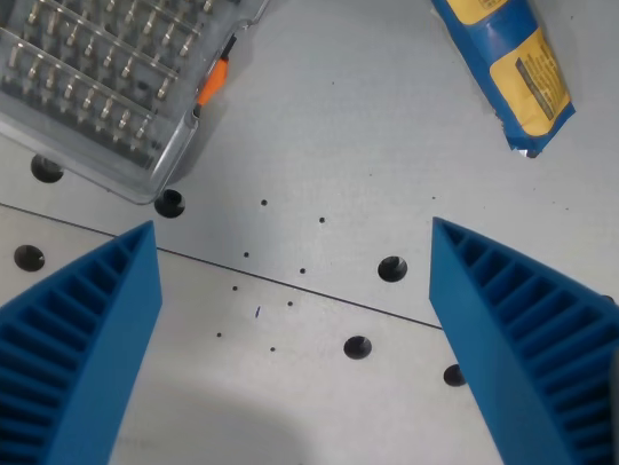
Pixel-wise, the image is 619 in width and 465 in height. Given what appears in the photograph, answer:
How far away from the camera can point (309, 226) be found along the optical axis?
0.412m

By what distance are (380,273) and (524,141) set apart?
11.9cm

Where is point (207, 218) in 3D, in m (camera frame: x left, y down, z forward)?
(0.061, -0.009, 0.410)

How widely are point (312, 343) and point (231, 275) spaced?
71 mm

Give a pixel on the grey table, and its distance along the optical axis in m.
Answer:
(317, 142), 0.390 m

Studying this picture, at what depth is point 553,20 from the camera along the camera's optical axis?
1.192 feet

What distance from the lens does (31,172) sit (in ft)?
1.301

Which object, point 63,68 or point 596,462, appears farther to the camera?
point 63,68

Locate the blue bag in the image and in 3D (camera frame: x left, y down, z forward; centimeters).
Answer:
[498,37], at (-9.1, -9.5, 33.9)

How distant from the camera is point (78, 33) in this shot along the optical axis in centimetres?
34.5

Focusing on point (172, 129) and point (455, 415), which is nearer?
point (172, 129)

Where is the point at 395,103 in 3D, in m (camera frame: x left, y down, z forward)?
(-0.047, -0.071, 0.381)

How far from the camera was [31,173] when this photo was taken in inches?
15.62

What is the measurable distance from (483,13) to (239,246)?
0.620 ft

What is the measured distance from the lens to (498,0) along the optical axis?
331mm

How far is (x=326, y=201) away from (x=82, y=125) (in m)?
0.141

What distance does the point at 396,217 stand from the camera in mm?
410

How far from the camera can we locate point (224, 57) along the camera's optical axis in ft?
1.166

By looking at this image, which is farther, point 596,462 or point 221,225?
point 221,225
